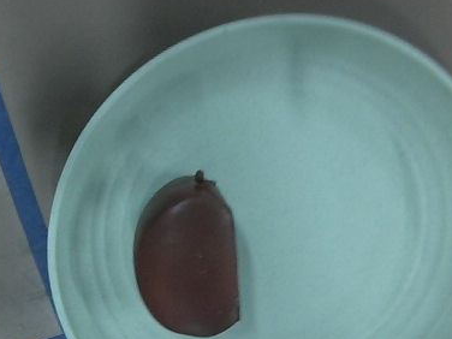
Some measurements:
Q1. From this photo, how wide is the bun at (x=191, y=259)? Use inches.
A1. Roughly 1.6 inches.

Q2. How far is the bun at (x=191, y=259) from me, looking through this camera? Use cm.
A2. Roughly 21.4 centimeters.

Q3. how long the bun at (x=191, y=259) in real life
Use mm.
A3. Roughly 64 millimeters.

